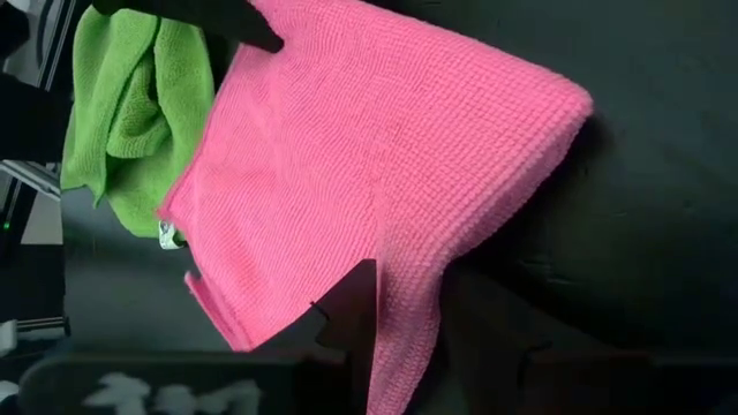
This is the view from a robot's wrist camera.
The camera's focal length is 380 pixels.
Prompt: If one arm comes in from the left edge of the photo and another from the right, which arm is nearer to the green towel located at (142,73), left or right?
Response: left

Prompt: Which side edge of the frame is the green towel located at (142,73) farthest from: left or right?
Response: right

